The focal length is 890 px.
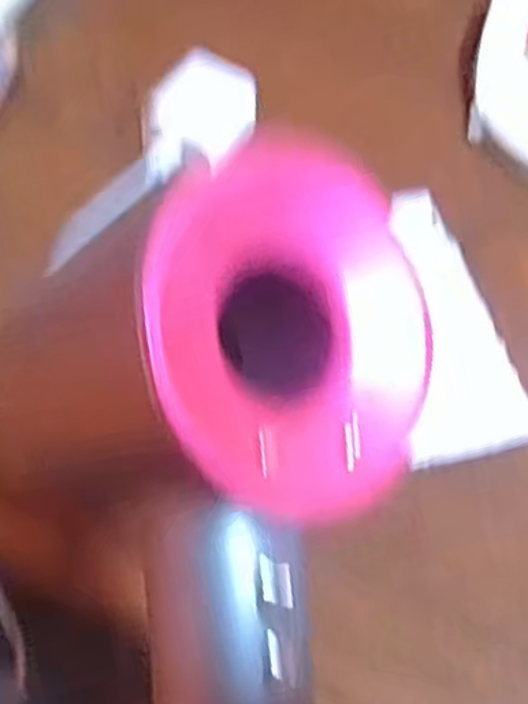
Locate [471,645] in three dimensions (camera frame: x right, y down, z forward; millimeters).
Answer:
(77, 110, 336)

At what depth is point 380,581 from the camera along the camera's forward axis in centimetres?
34.3

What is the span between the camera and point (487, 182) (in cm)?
46.6

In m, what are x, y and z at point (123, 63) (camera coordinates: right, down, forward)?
(-0.076, -0.156, 0.486)

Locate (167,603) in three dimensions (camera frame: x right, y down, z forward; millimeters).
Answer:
(-23, 59, 208)

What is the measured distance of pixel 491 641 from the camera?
33.8 cm

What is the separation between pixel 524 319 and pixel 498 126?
0.388 feet

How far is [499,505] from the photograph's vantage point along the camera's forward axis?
0.371 meters

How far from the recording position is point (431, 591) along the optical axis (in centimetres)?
34.5

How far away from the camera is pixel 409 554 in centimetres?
35.1

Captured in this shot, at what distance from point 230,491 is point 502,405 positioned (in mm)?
243

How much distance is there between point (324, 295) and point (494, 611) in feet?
0.646

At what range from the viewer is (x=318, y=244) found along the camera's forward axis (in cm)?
20.1

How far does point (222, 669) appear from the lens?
20.3cm

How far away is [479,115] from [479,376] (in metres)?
0.161

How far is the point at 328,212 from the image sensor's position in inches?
7.97

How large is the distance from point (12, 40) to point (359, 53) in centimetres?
19.3

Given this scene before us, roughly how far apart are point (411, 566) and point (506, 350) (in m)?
0.116
